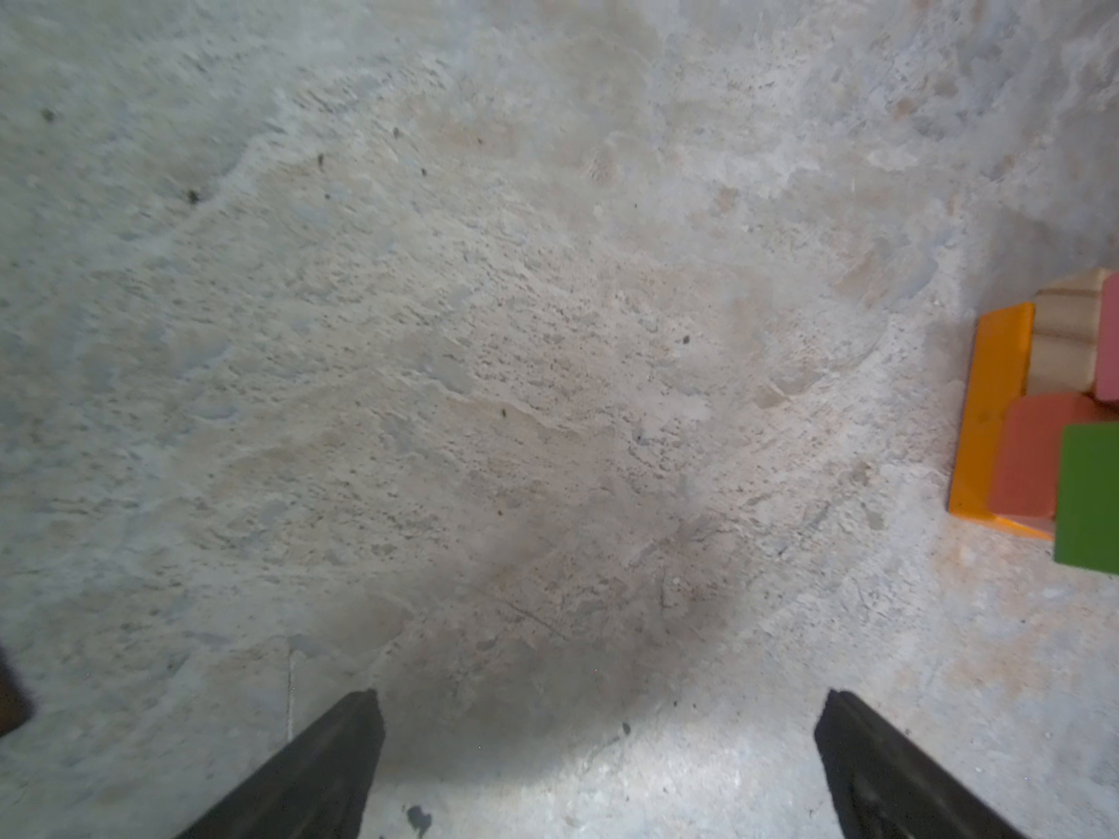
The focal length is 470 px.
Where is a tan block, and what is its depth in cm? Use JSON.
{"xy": [1064, 354], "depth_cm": 12.0}
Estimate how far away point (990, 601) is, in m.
0.142
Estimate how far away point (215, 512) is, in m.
0.097
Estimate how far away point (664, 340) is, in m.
0.120
